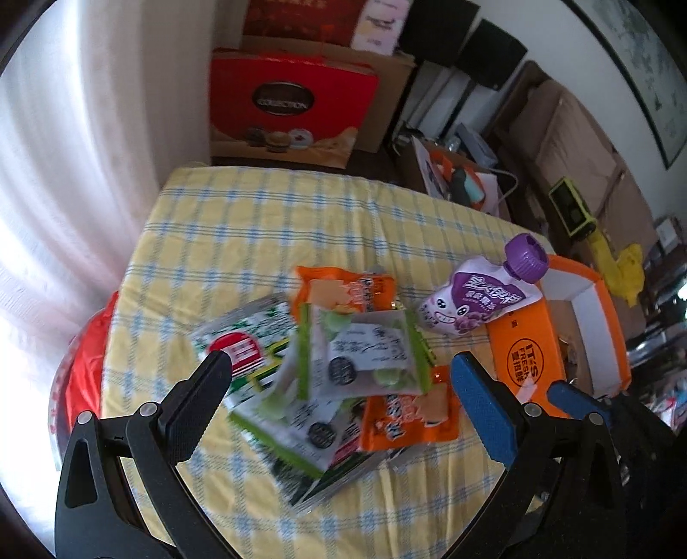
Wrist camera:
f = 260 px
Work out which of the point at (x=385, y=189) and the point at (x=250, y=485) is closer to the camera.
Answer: the point at (x=250, y=485)
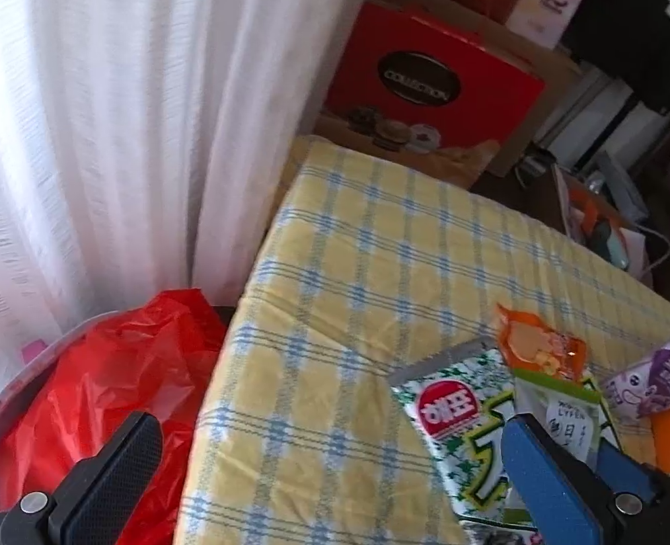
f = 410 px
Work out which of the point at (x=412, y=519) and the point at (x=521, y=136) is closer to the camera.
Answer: the point at (x=412, y=519)
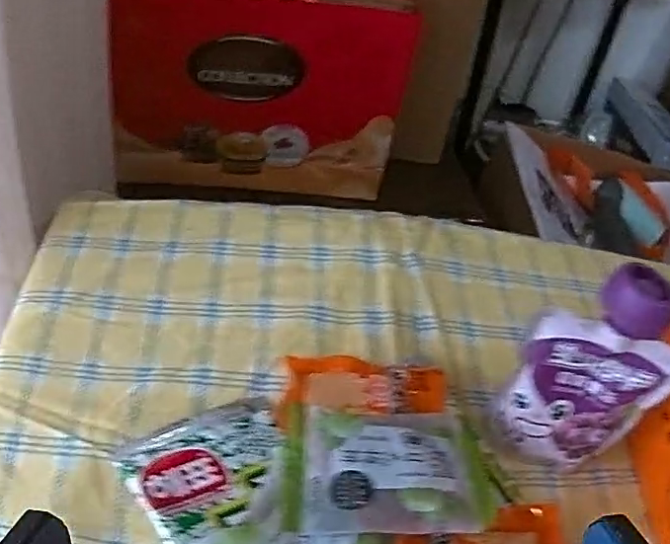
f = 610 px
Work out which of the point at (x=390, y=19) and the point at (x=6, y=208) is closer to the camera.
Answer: the point at (x=6, y=208)
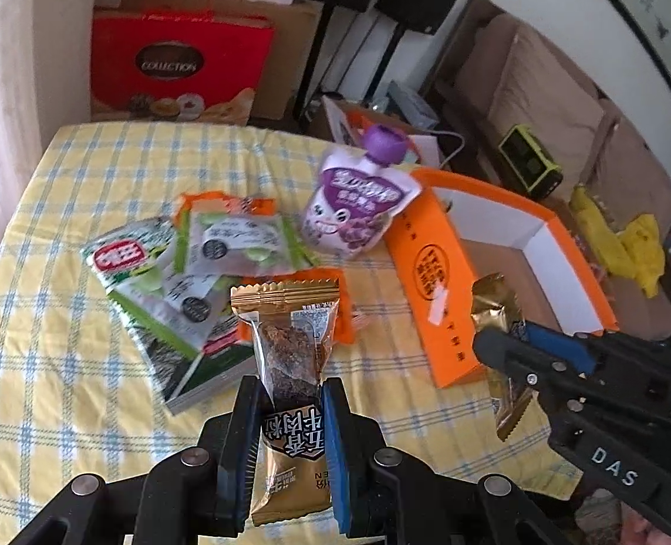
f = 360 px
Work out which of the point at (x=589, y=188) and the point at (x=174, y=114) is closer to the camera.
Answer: the point at (x=174, y=114)
